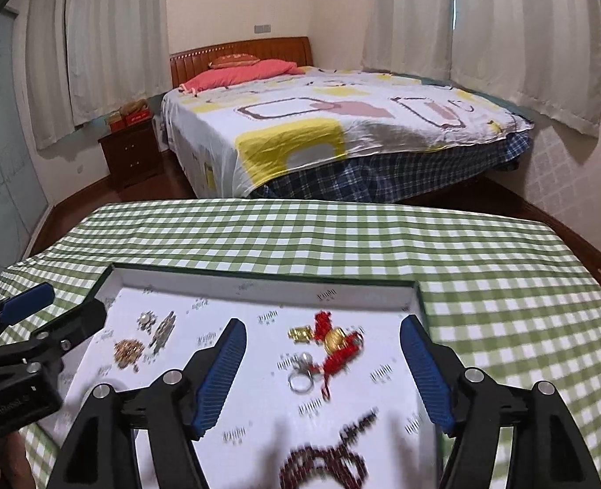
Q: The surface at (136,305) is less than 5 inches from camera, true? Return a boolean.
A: False
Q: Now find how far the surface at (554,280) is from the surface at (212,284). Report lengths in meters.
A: It comes to 0.395 meters.
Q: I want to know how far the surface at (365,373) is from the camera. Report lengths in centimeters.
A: Roughly 18.2 centimeters from the viewpoint.
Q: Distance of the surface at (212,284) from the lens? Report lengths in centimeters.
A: Looks like 24.4 centimeters.
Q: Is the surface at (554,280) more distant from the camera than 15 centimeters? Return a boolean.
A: True
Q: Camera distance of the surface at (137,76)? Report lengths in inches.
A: It's 62.4 inches away.
